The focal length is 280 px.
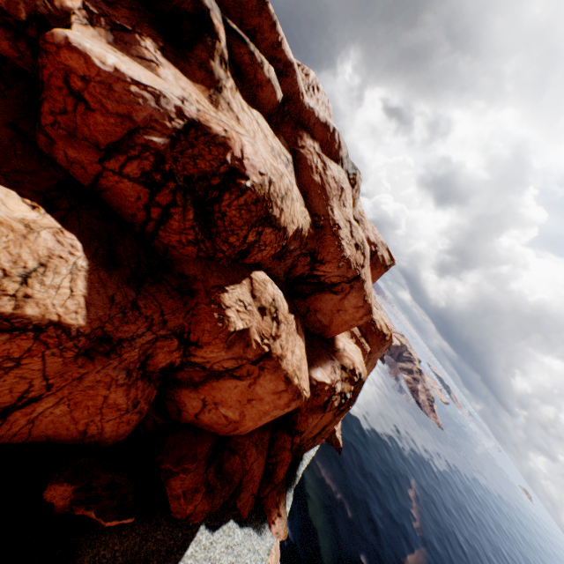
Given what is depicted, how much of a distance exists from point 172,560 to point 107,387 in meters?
15.0

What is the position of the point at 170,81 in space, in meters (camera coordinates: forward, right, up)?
(18.06, -7.14, 12.84)

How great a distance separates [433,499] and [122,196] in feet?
321

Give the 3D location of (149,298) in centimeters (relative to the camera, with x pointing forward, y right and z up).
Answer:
(1756, -826, -102)

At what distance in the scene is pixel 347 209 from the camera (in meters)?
33.6

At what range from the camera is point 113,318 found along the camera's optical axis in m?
15.8

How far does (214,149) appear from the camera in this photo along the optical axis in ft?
57.4

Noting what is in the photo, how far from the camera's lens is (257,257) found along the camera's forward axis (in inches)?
935

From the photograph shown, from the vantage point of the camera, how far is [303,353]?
28422mm

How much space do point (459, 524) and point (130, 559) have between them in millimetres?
96461

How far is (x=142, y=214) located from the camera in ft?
57.8

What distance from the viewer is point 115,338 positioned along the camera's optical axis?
17.0m

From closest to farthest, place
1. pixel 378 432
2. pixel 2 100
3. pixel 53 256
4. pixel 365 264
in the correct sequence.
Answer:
1. pixel 53 256
2. pixel 2 100
3. pixel 365 264
4. pixel 378 432

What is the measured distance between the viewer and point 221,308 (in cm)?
2019

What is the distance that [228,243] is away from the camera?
2022cm

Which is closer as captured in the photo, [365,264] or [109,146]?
[109,146]

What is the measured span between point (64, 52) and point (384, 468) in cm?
7940

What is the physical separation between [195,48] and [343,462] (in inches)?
2393

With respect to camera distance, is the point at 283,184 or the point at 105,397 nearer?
the point at 105,397

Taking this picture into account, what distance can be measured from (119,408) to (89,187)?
46.6 ft

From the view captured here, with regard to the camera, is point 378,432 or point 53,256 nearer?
point 53,256

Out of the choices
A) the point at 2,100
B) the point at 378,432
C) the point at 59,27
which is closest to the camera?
the point at 2,100

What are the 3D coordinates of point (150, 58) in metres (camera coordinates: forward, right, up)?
(17.97, -8.39, 14.23)
